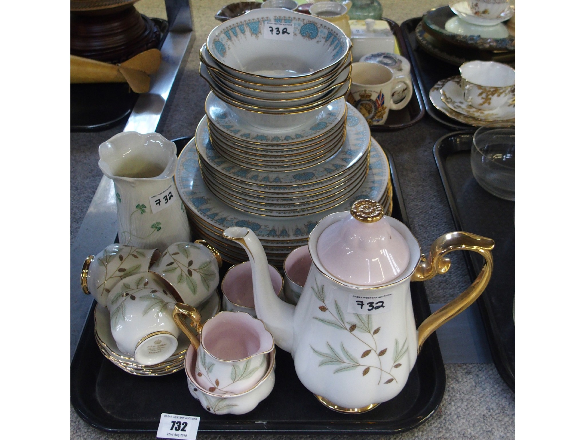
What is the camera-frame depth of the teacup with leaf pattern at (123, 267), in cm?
56.9
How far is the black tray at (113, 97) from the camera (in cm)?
106.6
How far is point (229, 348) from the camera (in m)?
0.49
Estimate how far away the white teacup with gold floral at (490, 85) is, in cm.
102.0
